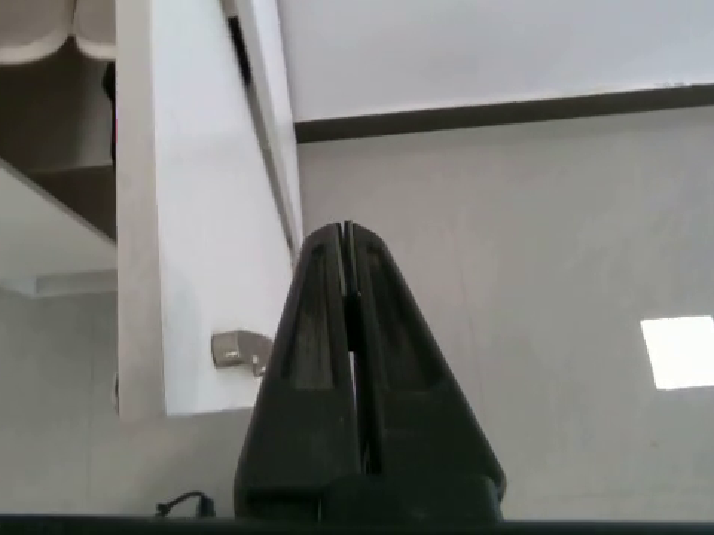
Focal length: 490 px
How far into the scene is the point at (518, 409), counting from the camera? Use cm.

100.1 cm.

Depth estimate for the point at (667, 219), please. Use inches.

42.7 in.

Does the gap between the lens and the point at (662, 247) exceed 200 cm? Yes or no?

No.

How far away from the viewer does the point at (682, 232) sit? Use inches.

42.6 in.

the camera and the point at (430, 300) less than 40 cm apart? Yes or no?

No.

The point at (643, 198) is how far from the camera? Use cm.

108.6 cm.

